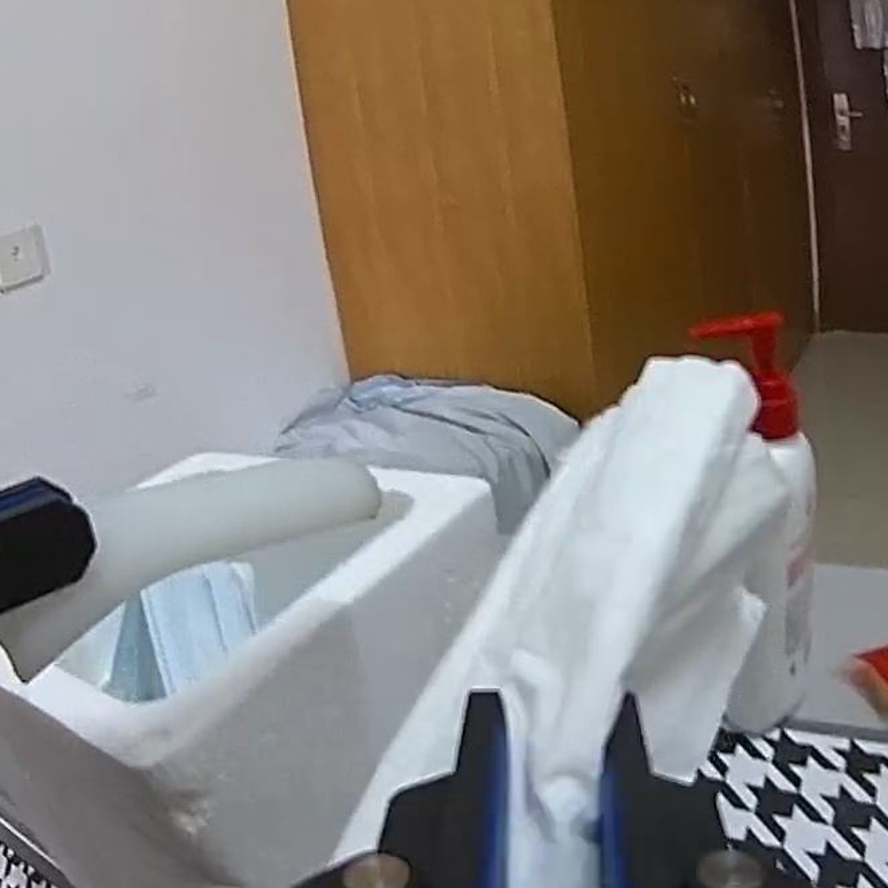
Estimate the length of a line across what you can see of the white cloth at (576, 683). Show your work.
Real size ~ 4.9 cm
Opposite edges: (465, 629), (707, 748)
Size in pixels = sqrt((707 - 465)**2 + (748 - 629)**2) = 270 px
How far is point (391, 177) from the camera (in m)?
1.504
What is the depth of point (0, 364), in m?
1.027
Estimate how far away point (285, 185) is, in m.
1.510
